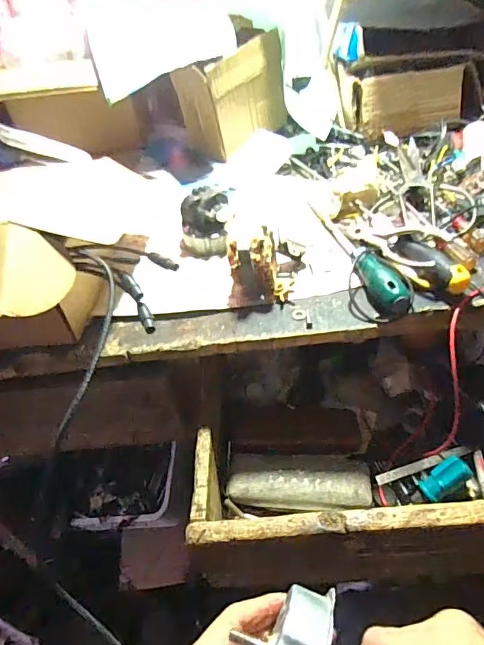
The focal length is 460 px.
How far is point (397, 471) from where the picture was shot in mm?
472

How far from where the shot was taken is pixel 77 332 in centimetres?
46.0

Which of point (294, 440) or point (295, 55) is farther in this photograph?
point (295, 55)

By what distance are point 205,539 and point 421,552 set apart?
2.356 feet

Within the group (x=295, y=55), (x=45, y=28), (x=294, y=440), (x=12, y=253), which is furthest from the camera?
(x=295, y=55)

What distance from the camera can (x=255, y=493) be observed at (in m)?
0.482

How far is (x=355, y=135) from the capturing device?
696 mm

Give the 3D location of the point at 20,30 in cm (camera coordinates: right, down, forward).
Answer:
(-35.6, -46.9, 73.1)

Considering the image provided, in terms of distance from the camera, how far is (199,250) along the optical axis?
554mm

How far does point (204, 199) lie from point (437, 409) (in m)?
0.365

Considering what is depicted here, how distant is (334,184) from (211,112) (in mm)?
203

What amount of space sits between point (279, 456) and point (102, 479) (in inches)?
20.19

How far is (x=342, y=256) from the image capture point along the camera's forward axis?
0.515 metres

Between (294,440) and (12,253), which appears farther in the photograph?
(294,440)

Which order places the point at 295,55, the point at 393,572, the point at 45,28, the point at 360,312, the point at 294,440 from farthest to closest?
1. the point at 393,572
2. the point at 295,55
3. the point at 45,28
4. the point at 294,440
5. the point at 360,312

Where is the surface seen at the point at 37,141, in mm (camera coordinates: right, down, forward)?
(-314, -279, 702)

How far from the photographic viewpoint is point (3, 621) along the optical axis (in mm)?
884

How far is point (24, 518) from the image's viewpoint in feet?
2.879

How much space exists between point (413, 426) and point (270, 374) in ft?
0.588

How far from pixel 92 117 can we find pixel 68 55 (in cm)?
10.6

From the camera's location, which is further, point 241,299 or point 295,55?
point 295,55

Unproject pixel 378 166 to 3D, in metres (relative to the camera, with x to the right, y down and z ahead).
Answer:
(0.194, -0.223, 0.650)

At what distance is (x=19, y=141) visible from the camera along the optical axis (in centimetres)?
69.6
